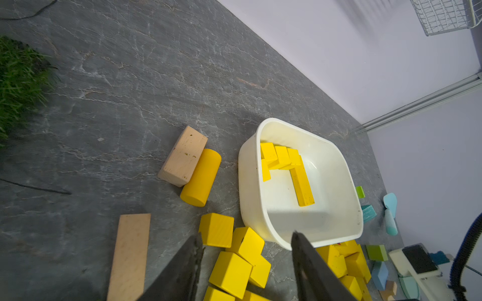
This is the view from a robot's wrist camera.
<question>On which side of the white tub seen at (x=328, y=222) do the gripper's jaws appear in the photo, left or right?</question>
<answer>left</answer>
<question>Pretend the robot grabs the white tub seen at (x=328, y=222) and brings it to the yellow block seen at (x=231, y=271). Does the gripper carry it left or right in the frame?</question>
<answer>left</answer>
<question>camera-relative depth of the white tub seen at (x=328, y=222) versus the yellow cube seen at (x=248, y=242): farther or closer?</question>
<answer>farther</answer>
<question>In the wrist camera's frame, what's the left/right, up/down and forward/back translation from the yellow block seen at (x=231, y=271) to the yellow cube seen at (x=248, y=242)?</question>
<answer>right 2cm, up 2cm, forward 2cm</answer>
